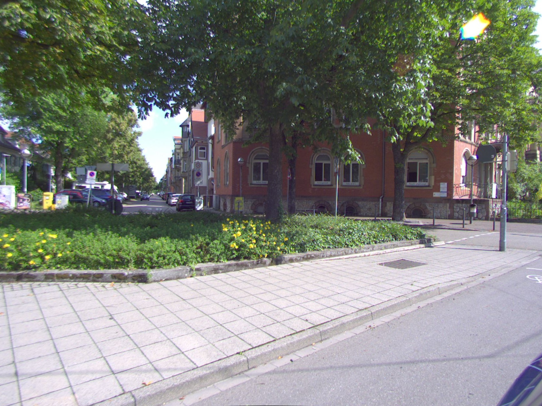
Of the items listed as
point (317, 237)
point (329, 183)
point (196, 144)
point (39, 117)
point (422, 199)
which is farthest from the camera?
point (196, 144)

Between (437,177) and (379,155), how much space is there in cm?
399

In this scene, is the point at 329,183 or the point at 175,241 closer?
the point at 175,241

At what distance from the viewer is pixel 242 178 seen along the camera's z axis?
2457 cm

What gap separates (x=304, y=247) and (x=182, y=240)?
9.33ft

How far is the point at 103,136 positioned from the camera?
3663 centimetres

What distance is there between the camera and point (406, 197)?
22.9 m

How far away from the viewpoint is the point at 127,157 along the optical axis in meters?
38.9

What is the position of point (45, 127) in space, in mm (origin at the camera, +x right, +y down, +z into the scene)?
(-24142, -7841, 35759)

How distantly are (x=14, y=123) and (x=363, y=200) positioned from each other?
118ft

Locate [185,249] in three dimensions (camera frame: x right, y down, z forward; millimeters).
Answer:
(-1434, 761, 5653)

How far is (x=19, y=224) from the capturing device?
6.71m

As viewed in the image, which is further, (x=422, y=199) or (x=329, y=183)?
(x=329, y=183)

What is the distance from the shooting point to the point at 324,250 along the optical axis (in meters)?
7.71

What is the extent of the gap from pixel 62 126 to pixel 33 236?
39.6 meters

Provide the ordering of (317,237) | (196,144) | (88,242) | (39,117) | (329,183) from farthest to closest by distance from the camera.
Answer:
(196,144)
(39,117)
(329,183)
(317,237)
(88,242)

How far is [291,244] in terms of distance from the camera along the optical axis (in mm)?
7388

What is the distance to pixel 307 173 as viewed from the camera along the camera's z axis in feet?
80.5

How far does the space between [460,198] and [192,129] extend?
38283 mm

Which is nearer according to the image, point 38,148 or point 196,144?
point 38,148

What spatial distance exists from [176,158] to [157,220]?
7200cm

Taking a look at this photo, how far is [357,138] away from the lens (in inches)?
941

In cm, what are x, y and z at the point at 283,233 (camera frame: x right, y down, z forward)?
(31, 74, 852)
